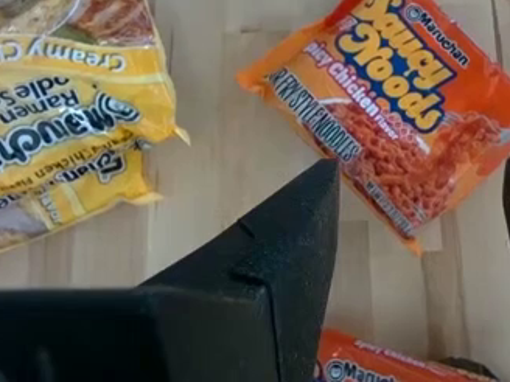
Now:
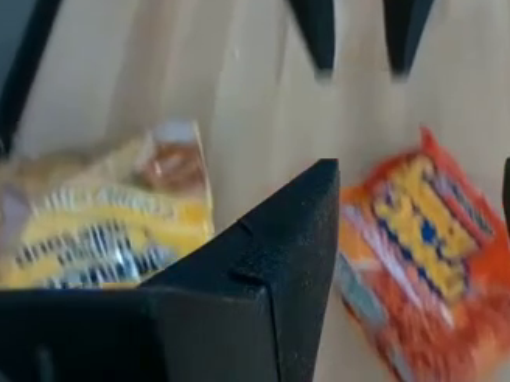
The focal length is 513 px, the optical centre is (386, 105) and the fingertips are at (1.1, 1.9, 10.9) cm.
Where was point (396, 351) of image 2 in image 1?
[372, 181]
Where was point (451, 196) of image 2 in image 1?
[421, 25]
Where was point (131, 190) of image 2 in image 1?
[68, 42]
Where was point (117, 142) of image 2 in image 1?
out of view
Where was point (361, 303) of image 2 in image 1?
[332, 138]
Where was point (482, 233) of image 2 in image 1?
[456, 61]
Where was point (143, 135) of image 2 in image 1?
out of view
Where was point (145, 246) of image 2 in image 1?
[94, 98]
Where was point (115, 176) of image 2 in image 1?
[47, 27]
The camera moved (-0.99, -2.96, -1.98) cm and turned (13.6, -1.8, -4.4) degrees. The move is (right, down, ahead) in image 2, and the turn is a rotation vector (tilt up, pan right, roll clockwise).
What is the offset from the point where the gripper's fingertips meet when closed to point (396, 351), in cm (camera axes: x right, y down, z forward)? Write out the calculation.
In image 1: (372, 181)
Lens distortion: small, but there's too little parallax to triangulate reliably
Depth by eye ≈ 26.9 cm
Right of the camera = (x - centre x) × depth / focal length = (396 - 386) × 26.9 / 513 = 0.5 cm
Down from the camera = (y - centre y) × depth / focal length = (351 - 105) × 26.9 / 513 = 12.9 cm
From the fingertips = (right, down, depth) - fingertips = (0.5, 12.9, 26.9) - (1.1, 1.9, 10.9) = (-0.6, 11.0, 16.0) cm
Between the fingers? no
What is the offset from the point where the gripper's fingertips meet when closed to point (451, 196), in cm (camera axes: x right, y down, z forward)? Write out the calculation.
In image 1: (421, 25)
Lens distortion: small
With the camera's turn undone = (421, 25) rotated by (-13.6, 1.8, 4.4) degrees = (438, 151)
Shift in y = 151 - 196 = -45 px
Pixels from centre = 151 - 105 = 46 px
Depth = (focal length × move down - pixels from centre × move ahead) / shift = (513 × (-2.96) - 46 × (-1.98)) / (-45) = (-1518.48 - (-91.08)) / (-45) = -1427.4 / (-45) = 31.7 cm
Right of the camera = (x - centre x) × depth / focal length = (451 - 386) × 31.7 / 513 = 4.0 cm
Down from the camera = (y - centre y) × depth / focal length = (196 - 105) × 31.7 / 513 = 5.6 cm
From the fingertips = (right, down, depth) - fingertips = (4.0, 5.6, 31.7) - (1.1, 1.9, 10.9) = (2.9, 3.7, 20.8) cm
Between the fingers? no
